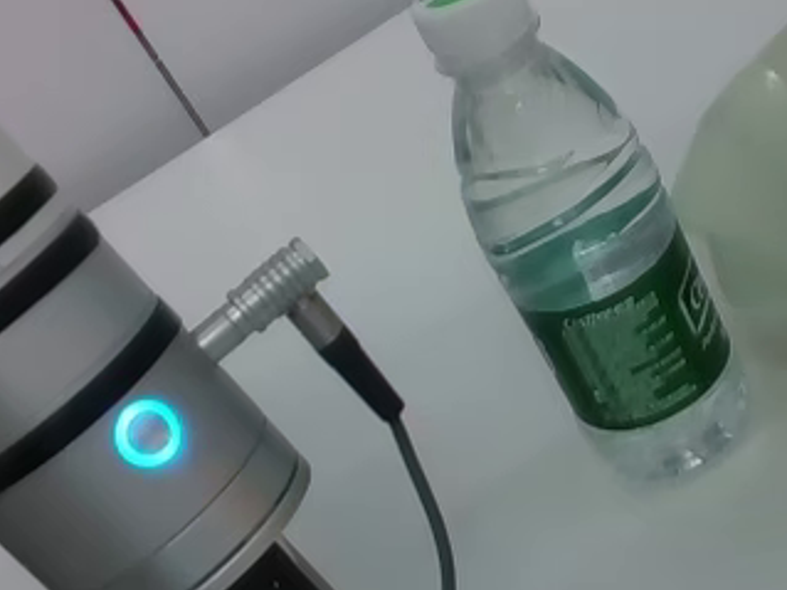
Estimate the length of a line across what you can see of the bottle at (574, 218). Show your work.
True size ≈ 5.8 cm
Endpoints: (490, 258), (660, 179)
Apparent size = √((660 − 490)² + (258 − 179)²) = 187 px
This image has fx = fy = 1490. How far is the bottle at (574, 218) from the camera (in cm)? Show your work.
Distance = focal length × true size / apparent size = 1490 × 5.8 / 187 = 46.2 cm
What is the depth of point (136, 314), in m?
0.29
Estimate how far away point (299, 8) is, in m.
0.89
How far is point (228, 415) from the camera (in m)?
0.30
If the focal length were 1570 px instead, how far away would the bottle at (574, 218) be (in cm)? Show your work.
Distance = focal length × true size / apparent size = 1570 × 5.8 / 187 = 48.7 cm
